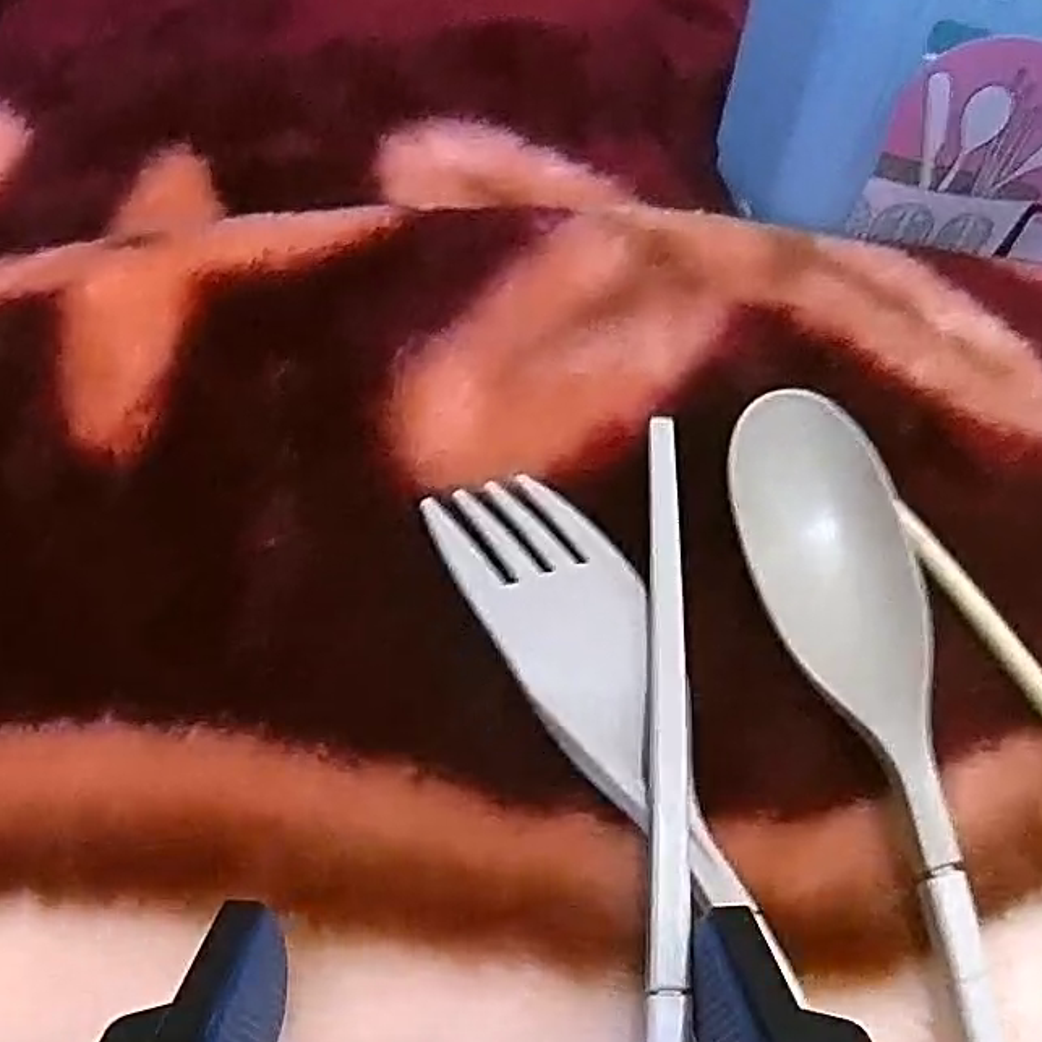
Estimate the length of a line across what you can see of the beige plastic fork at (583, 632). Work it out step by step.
Real size ≈ 2.3 cm
Edges: (515, 675), (645, 594)
Size in pixels = √((645 - 515)² + (675 - 594)²) = 153 px
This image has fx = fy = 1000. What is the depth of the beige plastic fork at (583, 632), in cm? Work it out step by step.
Distance = focal length × real size / size in pixels = 1000 × 2.3 / 153 = 15.0 cm
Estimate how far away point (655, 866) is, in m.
0.13
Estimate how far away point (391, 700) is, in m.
0.14
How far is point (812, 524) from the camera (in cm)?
15.0
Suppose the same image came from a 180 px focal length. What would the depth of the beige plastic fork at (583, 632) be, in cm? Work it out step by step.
Distance = focal length × real size / size in pixels = 180 × 2.3 / 153 = 2.7 cm
